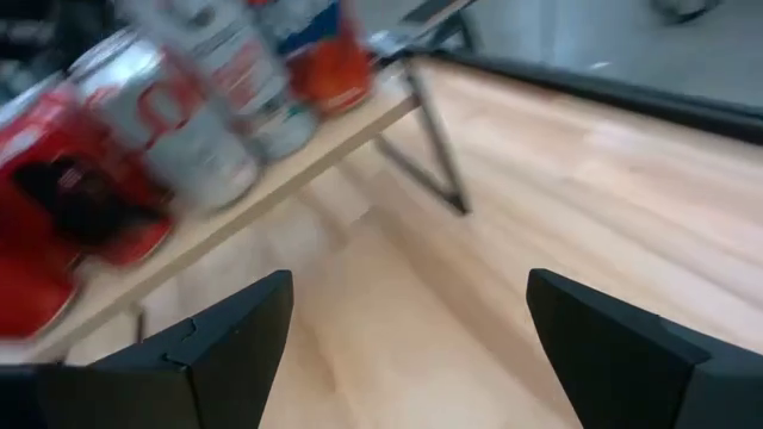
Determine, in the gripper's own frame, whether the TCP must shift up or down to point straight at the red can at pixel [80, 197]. Down.
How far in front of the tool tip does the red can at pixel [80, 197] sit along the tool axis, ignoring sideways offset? Approx. 0.151 metres.
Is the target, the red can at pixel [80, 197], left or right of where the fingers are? Left.
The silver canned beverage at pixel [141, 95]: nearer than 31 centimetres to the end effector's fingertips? Yes.
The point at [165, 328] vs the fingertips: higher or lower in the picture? Lower.
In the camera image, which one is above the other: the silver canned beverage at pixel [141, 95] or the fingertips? The silver canned beverage at pixel [141, 95].
